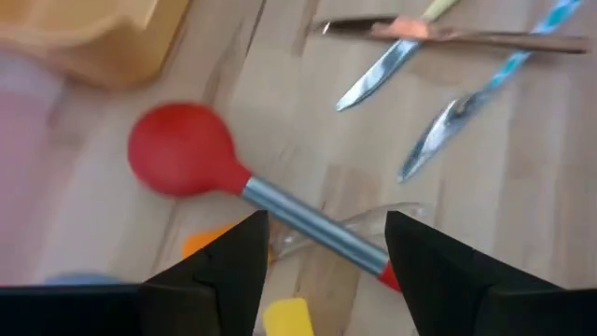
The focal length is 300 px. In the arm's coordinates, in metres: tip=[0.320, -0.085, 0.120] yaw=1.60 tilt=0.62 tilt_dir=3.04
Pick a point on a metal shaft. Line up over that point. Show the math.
Metal shaft: at (308, 222)
Going straight down, the gripper lands at: (304, 237)
Error right in the picture: about 0.001 m
Error up in the picture: about 0.009 m
Picture right, in the arm's axes = (cos(yaw), sin(yaw)) = (cos(1.60), sin(1.60)) = (-0.029, 1.000)
Picture up, in the arm's axes = (-sin(yaw), cos(yaw)) = (-1.000, -0.029)
Move = error right * picture right + error up * picture up = 0.001 * (-0.029, 1.000) + 0.009 * (-1.000, -0.029) = (-0.009, 0.001) m
Target = tip + move = (0.320, -0.085) + (-0.009, 0.001) = (0.311, -0.084) m
Distance to move = sqrt((-0.009)^2 + 0.001^2) = 0.009 m
Lined up to begin with (within 0.02 m)? 0.009 < 0.02, so yes
